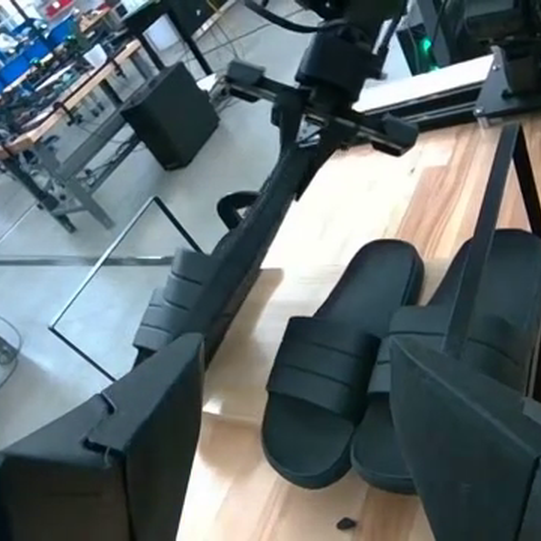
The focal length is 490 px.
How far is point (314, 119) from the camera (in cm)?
40.4
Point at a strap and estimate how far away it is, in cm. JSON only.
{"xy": [328, 350], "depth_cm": 38.3}
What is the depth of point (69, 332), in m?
2.954
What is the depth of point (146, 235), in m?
3.384
